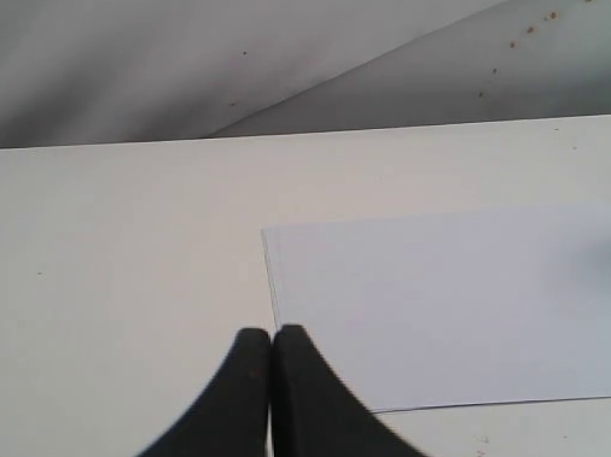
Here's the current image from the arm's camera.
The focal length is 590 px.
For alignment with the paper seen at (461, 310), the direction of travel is right.
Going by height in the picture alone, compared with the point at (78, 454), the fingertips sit higher.
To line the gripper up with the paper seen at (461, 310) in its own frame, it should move 14.6 cm right and 13.9 cm down.
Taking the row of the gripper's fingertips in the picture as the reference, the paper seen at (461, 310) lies above it.
